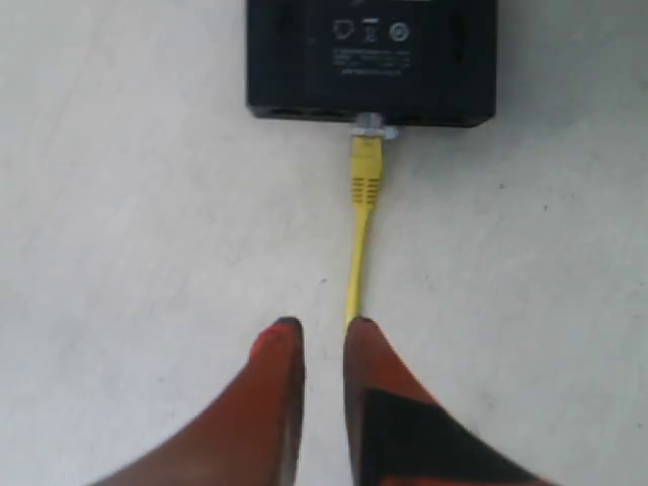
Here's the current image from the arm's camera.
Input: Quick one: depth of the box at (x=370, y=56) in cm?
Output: About 15.6 cm.
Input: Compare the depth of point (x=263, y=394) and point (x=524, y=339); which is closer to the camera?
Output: Point (x=263, y=394).
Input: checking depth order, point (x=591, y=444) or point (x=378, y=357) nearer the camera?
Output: Point (x=378, y=357).
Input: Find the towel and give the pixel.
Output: Not in this picture.
